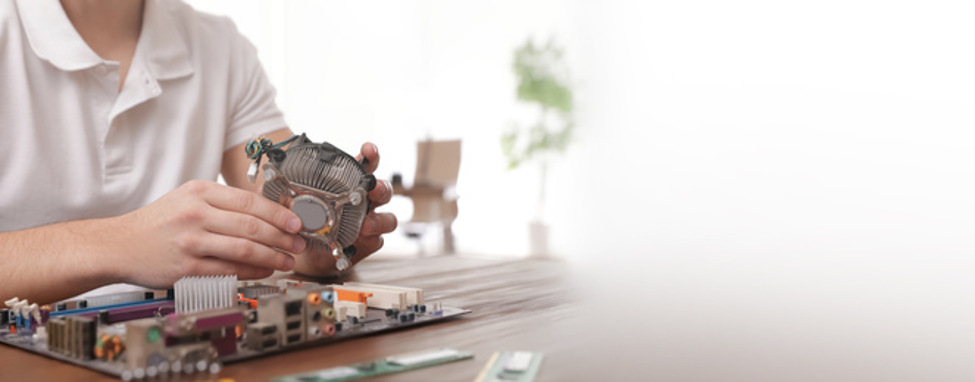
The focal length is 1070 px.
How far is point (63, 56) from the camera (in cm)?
110.4
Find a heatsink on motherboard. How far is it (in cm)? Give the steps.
Position in the image: (205, 293)
Endpoints: (177, 296), (236, 290)
Size in pixels = sqrt((236 - 177)^2 + (296 - 290)^2) = 59 px
Actual size ≈ 4.1 cm
Distance from the camera = focal length * actual size / size in pixels = 1070 * 4.1 / 59 = 74.4 cm
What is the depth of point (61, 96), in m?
1.140
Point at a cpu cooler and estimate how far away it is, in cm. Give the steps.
Position in the image: (316, 190)
Endpoints: (265, 138), (358, 235)
Size in pixels = sqrt((358 - 265)^2 + (235 - 138)^2) = 134 px
Actual size ≈ 9.8 cm
Distance from the camera = focal length * actual size / size in pixels = 1070 * 9.8 / 134 = 78.3 cm
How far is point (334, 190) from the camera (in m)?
0.781
